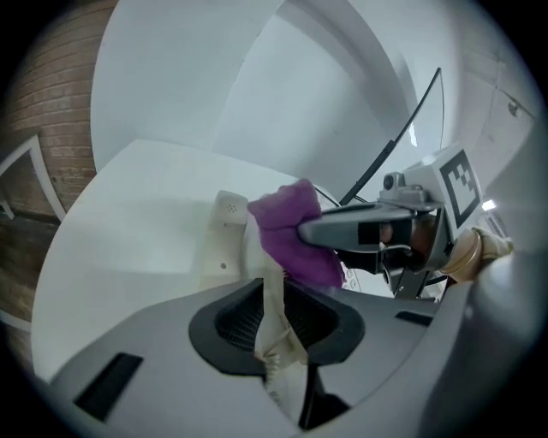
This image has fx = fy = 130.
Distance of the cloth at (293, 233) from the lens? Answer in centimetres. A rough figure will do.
12 cm
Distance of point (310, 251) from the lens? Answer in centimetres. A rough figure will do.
13 cm
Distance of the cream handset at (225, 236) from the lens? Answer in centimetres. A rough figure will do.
14 cm
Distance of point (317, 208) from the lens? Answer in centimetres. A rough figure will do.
12 cm
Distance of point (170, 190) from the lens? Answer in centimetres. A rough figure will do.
19 cm
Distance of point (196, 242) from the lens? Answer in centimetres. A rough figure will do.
15 cm
